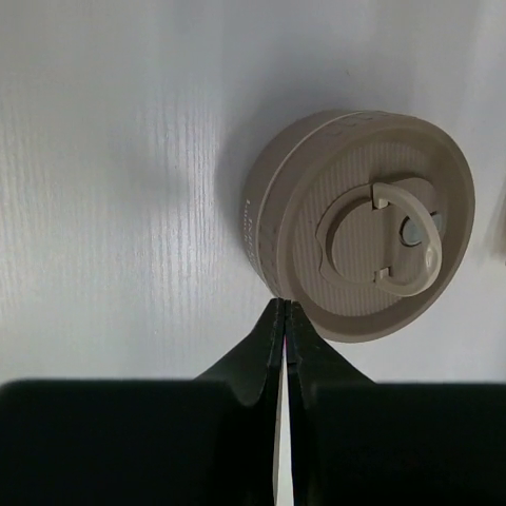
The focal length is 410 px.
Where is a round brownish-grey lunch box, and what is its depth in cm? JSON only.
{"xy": [357, 202], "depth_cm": 18.7}
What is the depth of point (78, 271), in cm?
20.5
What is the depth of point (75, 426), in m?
0.032
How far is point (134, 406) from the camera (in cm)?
3.3
